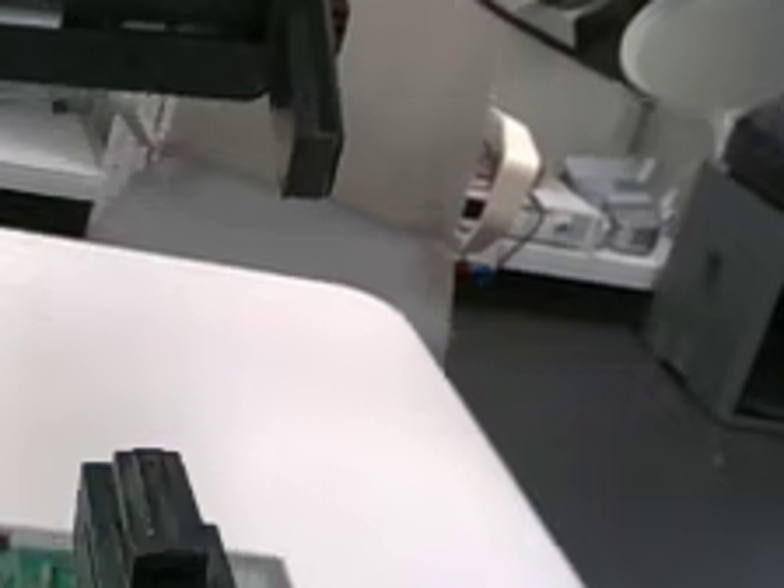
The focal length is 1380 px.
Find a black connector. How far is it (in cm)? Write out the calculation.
Location: (141, 554)
Edges: (78, 560), (225, 560)
Size in the image = 225 − 78 = 147 px
True size ≈ 1.3 cm
Distance from the camera = focal length × true size ÷ size in the image = 1380 × 1.3 ÷ 147 = 12.2 cm
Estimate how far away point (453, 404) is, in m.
0.92
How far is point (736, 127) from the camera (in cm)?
274.2
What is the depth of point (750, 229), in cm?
263.5
